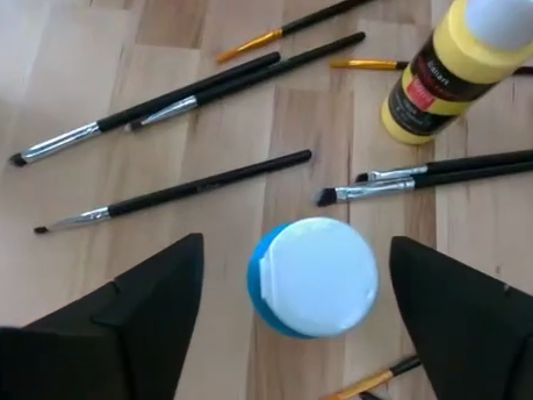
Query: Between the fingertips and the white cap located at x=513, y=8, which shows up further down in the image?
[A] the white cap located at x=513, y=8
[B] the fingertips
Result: [B] the fingertips
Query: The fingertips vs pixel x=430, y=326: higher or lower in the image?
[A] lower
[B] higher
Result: [B] higher
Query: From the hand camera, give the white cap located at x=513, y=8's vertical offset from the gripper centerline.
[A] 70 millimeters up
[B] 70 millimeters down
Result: [A] 70 millimeters up
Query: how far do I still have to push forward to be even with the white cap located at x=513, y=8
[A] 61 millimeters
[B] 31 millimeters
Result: [B] 31 millimeters
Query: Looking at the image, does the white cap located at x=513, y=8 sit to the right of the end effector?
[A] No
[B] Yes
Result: [B] Yes
